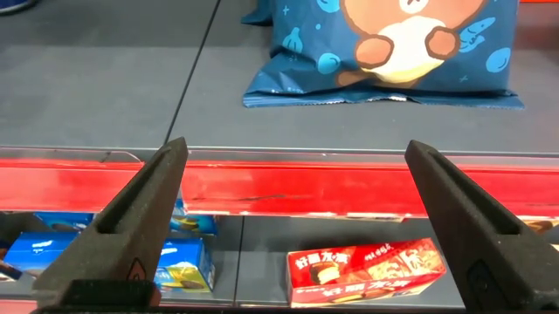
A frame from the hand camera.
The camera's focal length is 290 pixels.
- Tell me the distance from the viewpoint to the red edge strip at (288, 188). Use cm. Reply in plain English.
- Looking through the camera, the red edge strip at (288, 188) is about 19.3 centimeters away.
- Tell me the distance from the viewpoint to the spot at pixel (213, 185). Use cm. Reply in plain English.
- Looking through the camera, the spot at pixel (213, 185) is about 19.4 centimeters away.
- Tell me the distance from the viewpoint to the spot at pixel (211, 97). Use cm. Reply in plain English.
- Looking through the camera, the spot at pixel (211, 97) is about 23.0 centimeters away.
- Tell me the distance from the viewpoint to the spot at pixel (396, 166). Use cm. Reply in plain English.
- Looking through the camera, the spot at pixel (396, 166) is about 18.5 centimeters away.
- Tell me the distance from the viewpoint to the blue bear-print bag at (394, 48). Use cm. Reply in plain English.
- Looking through the camera, the blue bear-print bag at (394, 48) is about 18.0 centimeters away.
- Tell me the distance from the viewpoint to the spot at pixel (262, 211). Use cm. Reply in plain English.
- Looking through the camera, the spot at pixel (262, 211) is about 20.0 centimeters away.
